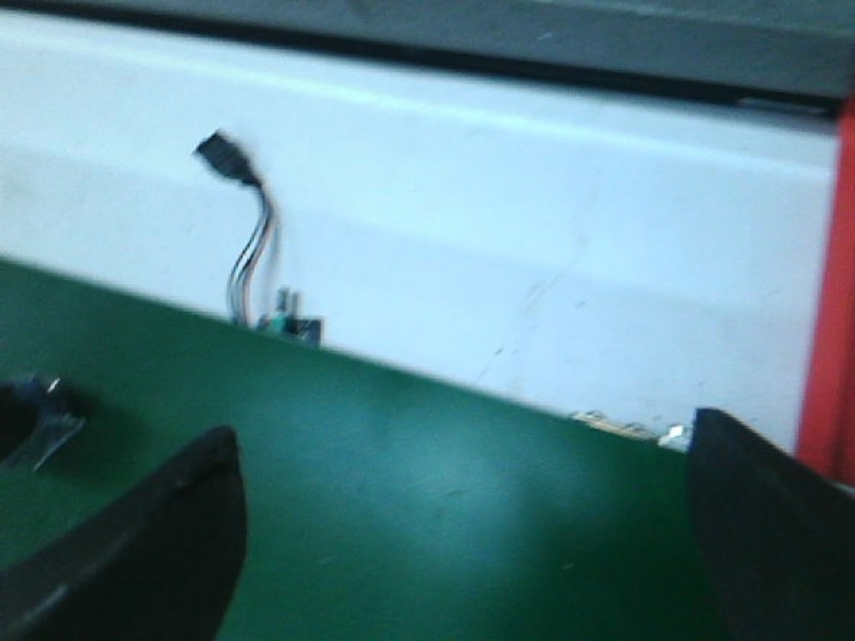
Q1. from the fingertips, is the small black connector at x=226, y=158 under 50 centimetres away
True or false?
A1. True

